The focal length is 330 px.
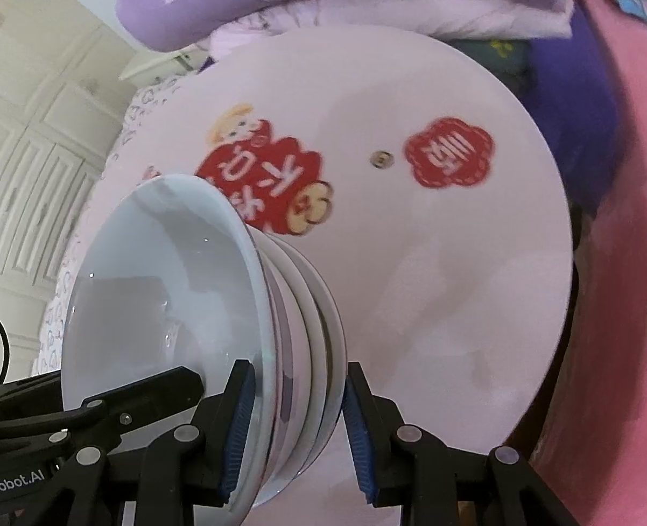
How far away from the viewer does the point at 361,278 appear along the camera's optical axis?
237mm

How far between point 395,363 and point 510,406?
8.4 cm

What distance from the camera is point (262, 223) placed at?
288mm

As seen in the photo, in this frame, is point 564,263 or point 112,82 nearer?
point 564,263

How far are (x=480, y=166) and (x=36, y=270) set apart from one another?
2.092 metres

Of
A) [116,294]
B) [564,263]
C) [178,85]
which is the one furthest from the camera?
[178,85]

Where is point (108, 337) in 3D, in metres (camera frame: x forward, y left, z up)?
(0.150, 0.117, -0.040)

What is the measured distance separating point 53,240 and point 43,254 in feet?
0.338

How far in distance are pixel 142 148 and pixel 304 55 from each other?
27.3 cm

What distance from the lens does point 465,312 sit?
20.2cm

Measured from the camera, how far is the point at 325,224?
0.263 metres

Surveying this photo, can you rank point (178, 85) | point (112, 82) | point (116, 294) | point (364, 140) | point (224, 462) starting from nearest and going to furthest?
1. point (224, 462)
2. point (116, 294)
3. point (364, 140)
4. point (178, 85)
5. point (112, 82)

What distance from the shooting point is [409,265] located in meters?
0.227

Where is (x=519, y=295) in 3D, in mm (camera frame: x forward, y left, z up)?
(190, -130, -19)

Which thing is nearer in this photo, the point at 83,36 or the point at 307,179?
the point at 307,179

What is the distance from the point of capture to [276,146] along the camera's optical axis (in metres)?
0.314

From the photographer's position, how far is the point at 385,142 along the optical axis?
268 millimetres

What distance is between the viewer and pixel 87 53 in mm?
1295

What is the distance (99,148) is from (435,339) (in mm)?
2122

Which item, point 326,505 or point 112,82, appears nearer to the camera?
point 326,505

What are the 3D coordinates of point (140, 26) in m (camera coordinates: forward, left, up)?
(0.552, 0.416, 0.584)

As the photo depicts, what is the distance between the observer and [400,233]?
23.7cm

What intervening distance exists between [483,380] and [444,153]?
172 mm
